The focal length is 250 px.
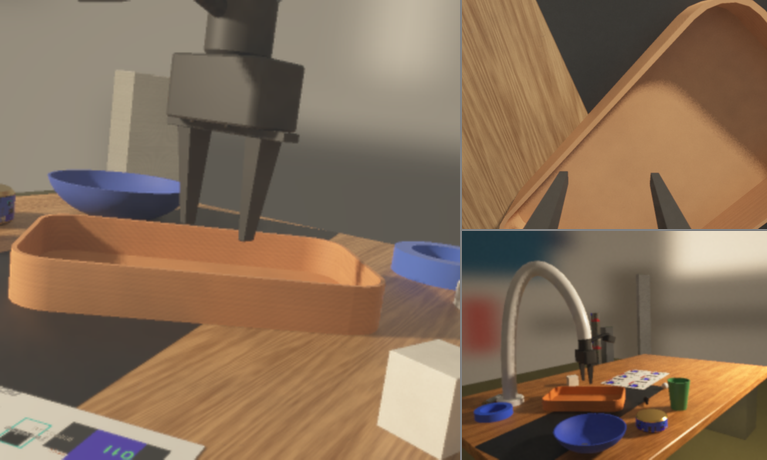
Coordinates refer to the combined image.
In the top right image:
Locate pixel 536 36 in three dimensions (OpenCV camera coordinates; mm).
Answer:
(-59, -59, 187)

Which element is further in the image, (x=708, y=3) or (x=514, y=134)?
(x=514, y=134)

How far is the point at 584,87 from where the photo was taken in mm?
201

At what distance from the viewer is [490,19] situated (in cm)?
18.3

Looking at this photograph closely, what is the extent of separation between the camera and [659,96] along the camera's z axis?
0.656 ft

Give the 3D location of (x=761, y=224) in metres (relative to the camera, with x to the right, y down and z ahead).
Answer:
(0.121, 0.091, 0.205)

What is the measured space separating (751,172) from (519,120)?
21.1 centimetres

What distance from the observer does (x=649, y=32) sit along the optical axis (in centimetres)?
18.5

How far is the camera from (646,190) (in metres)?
0.23

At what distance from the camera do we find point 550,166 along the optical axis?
0.612 ft

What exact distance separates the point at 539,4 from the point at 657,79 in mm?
104

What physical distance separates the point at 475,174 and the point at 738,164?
239 millimetres

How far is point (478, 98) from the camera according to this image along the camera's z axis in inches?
8.04

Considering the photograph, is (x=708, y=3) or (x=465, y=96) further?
(x=465, y=96)

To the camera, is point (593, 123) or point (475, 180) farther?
point (475, 180)

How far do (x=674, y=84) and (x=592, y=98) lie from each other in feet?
0.22

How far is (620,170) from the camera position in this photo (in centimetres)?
22.4

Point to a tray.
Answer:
(677, 133)
